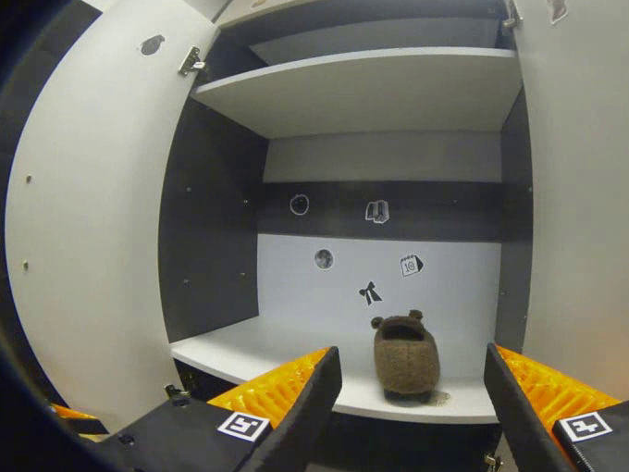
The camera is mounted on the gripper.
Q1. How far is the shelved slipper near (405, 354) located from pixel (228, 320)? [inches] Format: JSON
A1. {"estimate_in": 14.7}

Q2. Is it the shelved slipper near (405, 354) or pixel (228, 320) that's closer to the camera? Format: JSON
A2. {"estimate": "shelved slipper near (405, 354)"}

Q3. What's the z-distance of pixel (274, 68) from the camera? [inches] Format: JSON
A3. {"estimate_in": 13.3}

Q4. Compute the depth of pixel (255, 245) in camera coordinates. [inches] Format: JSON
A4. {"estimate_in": 24.8}

